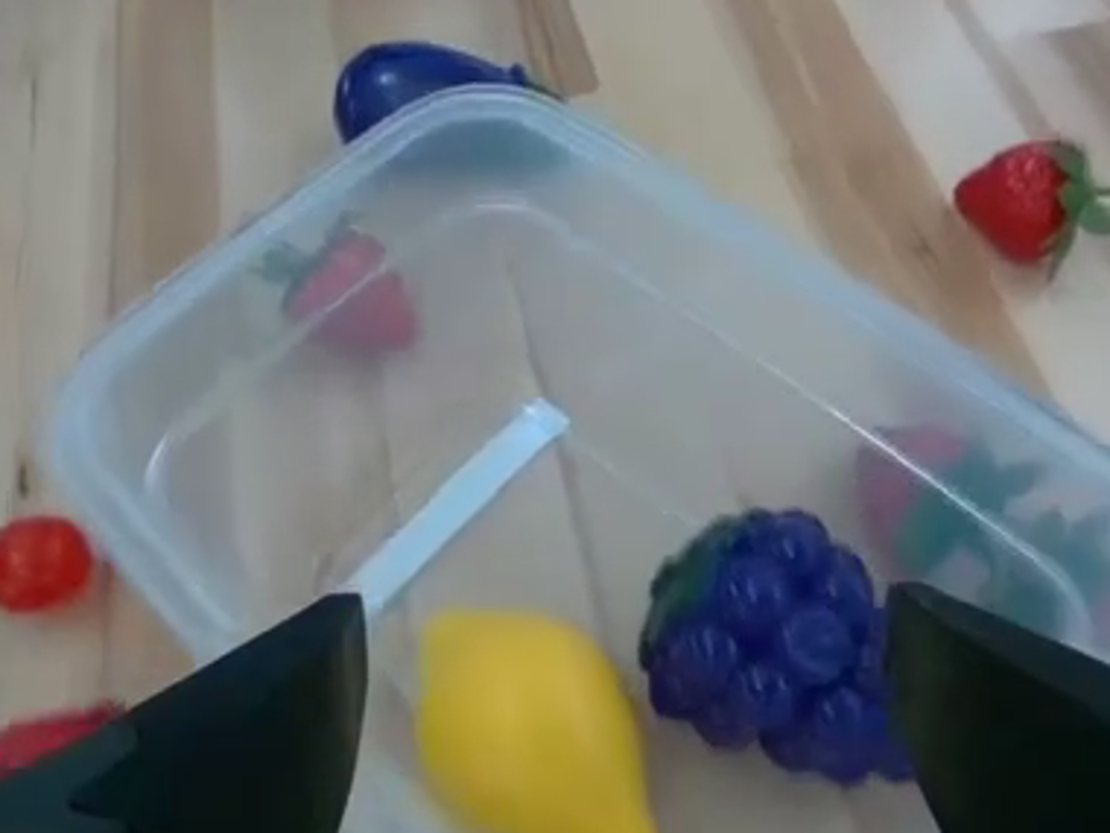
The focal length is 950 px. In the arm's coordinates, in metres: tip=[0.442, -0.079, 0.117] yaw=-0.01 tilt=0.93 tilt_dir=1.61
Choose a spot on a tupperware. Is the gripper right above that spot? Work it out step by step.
Tupperware: pixel (962, 486)
Spot straight below the gripper: (616, 807)
Gap right in the picture ≈ 0.066 m
Gap up in the picture ≈ 0.048 m
Picture right, in the arm's axes = (cos(yaw), sin(yaw)) = (cos(-0.01), sin(-0.01)) = (1.000, -0.010)
Picture up, in the arm's axes = (-sin(yaw), cos(yaw)) = (0.010, 1.000)
Move = gap right × picture right + gap up × picture up = 0.066 × (1.000, -0.010) + 0.048 × (0.010, 1.000) = (0.066, 0.047) m
New position = tip + move = (0.442, -0.079) + (0.066, 0.047) = (0.508, -0.032) m
Distance to move = √(0.066² + 0.047²) = 0.081 m
Lined up (within 0.02 m)? 0.081 ≥ 0.02, so no
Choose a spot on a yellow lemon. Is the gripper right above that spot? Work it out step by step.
Yellow lemon: pixel (524, 735)
Spot straight below the gripper: (616, 807)
Gap right in the picture ≈ -0.017 m
Gap up in the picture ≈ 0.012 m
Picture right, in the arm's axes = (cos(yaw), sin(yaw)) = (cos(-0.01), sin(-0.01)) = (1.000, -0.010)
Picture up, in the arm's axes = (-sin(yaw), cos(yaw)) = (0.010, 1.000)
Move = gap right × picture right + gap up × picture up = -0.017 × (1.000, -0.010) + 0.012 × (0.010, 1.000) = (-0.017, 0.012) m
New position = tip + move = (0.442, -0.079) + (-0.017, 0.012) = (0.425, -0.067) m
Distance to move = √((-0.017)² + 0.012²) = 0.021 m
Lined up (within 0.02 m)? 0.021 ≥ 0.02, so no
